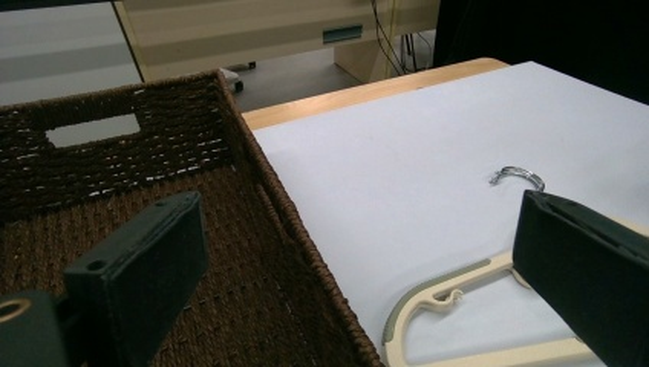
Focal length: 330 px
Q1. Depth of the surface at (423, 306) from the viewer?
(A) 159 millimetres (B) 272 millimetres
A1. B

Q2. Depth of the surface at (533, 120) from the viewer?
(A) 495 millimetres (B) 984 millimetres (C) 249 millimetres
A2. A

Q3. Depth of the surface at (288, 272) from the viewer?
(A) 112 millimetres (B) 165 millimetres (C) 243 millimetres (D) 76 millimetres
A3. C

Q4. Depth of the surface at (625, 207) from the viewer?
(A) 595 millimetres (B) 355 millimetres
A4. B

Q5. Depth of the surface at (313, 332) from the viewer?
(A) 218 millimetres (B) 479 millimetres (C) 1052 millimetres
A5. A

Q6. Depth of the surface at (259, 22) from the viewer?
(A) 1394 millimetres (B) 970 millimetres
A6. A

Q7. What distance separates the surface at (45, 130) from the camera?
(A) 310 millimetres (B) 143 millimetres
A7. A

